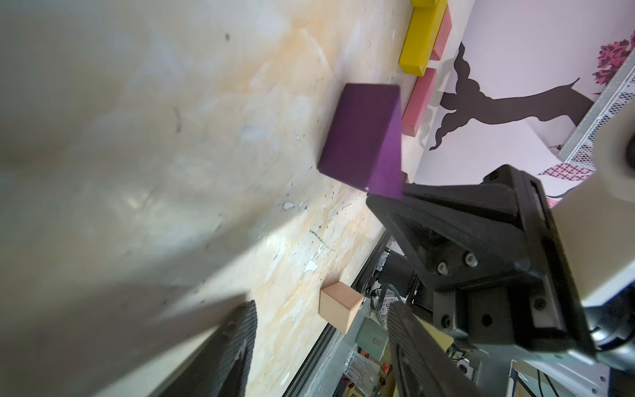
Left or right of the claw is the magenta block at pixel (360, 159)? right
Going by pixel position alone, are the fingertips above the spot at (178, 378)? yes
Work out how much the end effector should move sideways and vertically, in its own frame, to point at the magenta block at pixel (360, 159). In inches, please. right: 0.7 in, up: 2.2 in
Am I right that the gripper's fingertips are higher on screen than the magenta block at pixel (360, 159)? no
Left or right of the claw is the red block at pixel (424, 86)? right
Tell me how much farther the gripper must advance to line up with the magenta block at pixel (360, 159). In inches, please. roughly 1.1 in
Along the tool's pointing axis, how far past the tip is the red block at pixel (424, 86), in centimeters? roughly 18.9 cm
